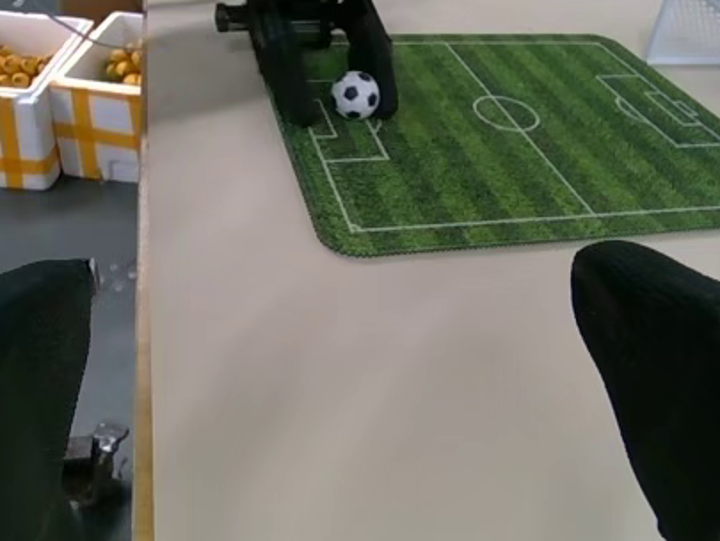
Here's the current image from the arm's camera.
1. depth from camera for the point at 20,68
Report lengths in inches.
60.8 in
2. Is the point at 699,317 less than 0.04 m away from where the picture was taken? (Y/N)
N
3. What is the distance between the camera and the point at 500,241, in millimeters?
271 mm
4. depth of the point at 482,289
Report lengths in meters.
0.251 m
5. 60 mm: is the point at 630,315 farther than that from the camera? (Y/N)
Y
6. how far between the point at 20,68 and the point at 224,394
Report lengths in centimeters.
161.9 cm
